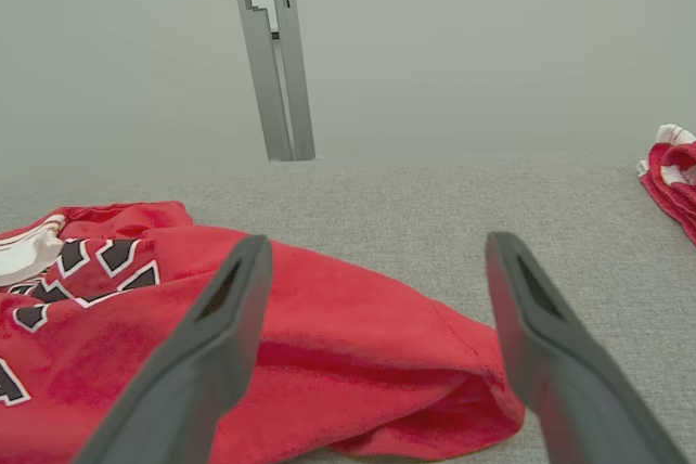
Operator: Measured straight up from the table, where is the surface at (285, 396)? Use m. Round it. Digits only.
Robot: 0.03
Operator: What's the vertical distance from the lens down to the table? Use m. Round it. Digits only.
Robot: 0.21
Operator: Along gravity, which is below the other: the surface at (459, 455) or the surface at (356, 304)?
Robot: surface at (459, 455)
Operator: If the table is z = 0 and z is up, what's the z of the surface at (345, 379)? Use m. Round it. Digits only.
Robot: 0.03
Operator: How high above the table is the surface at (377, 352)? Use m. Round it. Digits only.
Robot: 0.05
